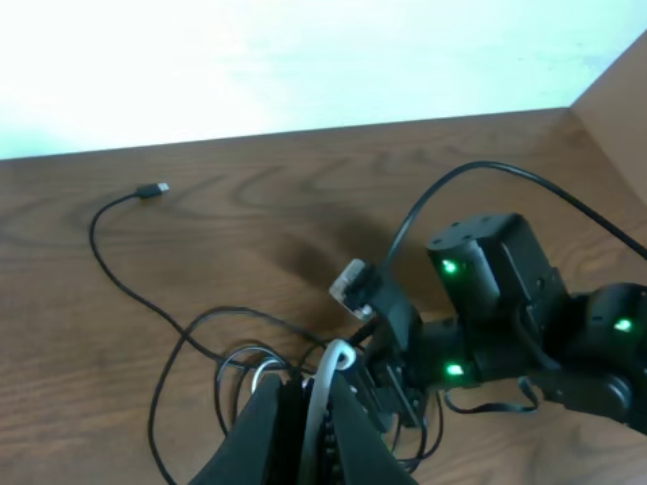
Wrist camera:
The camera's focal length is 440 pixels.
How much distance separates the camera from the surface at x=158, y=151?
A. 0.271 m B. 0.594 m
B
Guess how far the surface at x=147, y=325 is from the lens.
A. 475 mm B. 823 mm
A
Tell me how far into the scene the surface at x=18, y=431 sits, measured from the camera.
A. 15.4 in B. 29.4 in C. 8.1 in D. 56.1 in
A
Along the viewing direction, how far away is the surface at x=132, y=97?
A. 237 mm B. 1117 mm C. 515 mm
C
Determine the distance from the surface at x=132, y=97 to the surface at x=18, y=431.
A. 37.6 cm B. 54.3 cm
A
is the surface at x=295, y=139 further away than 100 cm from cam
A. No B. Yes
A
